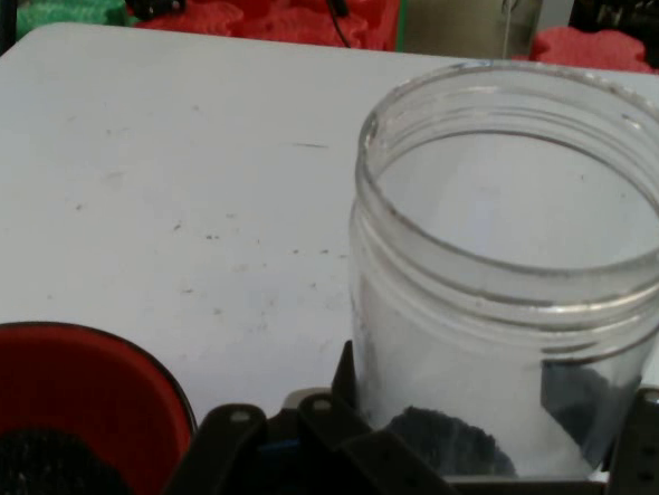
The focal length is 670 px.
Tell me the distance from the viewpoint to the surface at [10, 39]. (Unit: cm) 64.2
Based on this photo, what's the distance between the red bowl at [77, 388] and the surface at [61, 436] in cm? 2.6
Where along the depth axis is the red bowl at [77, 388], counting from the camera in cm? 29.1
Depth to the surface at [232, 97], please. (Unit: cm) 55.2
